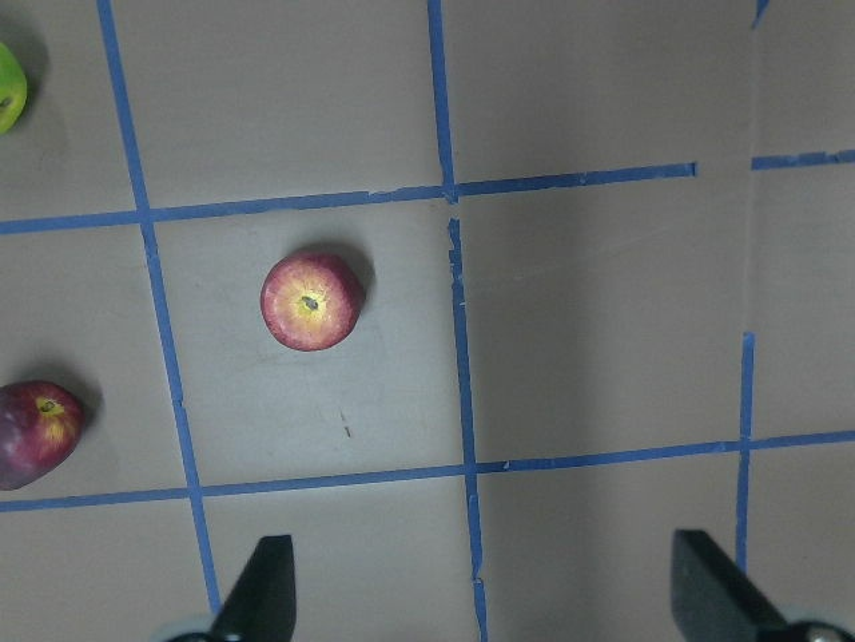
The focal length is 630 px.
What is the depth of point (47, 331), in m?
0.520
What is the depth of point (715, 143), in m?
0.482
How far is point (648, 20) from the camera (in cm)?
45.7
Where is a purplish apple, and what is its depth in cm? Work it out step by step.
Location: (35, 432)
Edges: (43, 381), (43, 475)
Size in pixels = 475 - 381 = 94 px
True size ≈ 7.3 cm
Depth = focal length * true size / size in pixels = 630 * 7.3 / 94 = 48.9 cm
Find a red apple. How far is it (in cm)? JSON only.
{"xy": [311, 301], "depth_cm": 45.6}
